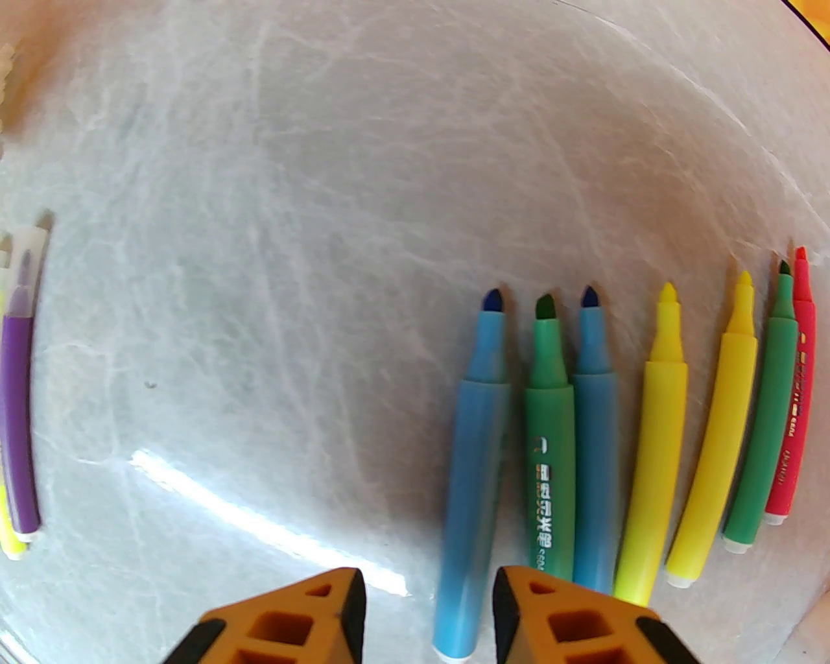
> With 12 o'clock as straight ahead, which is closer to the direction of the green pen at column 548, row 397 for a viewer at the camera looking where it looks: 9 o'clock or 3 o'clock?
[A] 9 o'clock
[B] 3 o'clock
[B] 3 o'clock
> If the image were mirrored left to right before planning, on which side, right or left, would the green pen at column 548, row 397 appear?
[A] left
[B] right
[A] left
